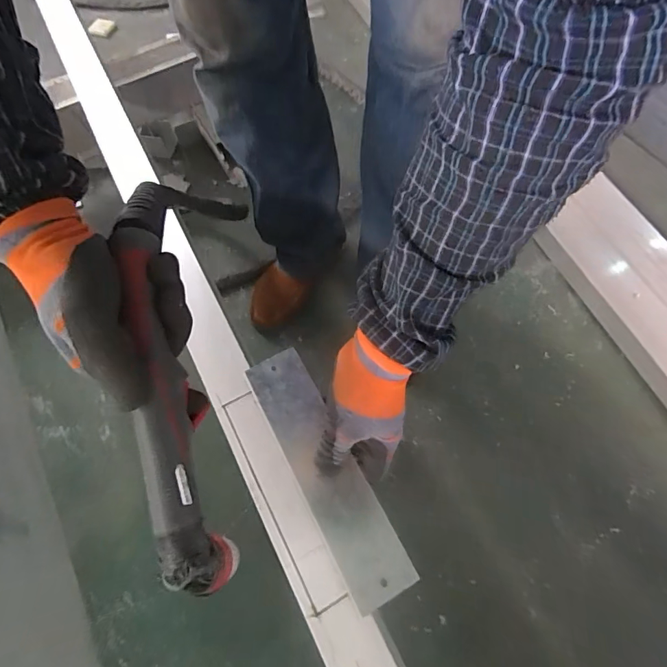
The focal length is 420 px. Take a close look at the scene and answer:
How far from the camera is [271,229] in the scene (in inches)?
29.00

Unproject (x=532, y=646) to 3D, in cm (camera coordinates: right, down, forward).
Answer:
(29.2, 45.9, 61.1)

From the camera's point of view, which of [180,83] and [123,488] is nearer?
[123,488]

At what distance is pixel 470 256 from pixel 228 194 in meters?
0.820

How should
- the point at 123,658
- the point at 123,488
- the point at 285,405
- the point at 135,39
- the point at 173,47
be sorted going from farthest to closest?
the point at 135,39 → the point at 173,47 → the point at 123,488 → the point at 123,658 → the point at 285,405

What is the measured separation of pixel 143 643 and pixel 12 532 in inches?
11.78

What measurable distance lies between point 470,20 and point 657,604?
79.2 centimetres

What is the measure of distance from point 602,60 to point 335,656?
442 millimetres

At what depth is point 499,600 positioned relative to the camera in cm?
64.4

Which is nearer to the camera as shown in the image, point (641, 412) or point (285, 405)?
point (285, 405)

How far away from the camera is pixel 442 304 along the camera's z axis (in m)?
0.308

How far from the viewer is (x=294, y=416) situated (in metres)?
0.419

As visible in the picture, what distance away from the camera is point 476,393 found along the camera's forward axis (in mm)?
759

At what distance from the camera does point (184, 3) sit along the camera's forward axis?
42.9 cm

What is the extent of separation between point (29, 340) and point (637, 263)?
1.158 meters

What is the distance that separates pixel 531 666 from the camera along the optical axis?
0.600m

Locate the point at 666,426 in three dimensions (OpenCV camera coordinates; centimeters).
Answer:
(58.2, 16.2, 71.7)

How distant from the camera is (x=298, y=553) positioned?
374 millimetres

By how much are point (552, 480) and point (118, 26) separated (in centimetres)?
165.5

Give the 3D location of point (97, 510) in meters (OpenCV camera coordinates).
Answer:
(-0.375, 0.280, 0.679)

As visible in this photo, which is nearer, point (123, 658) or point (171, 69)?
point (123, 658)

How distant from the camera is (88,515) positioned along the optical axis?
26.43 inches

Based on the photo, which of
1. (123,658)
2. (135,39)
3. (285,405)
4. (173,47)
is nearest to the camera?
(285,405)
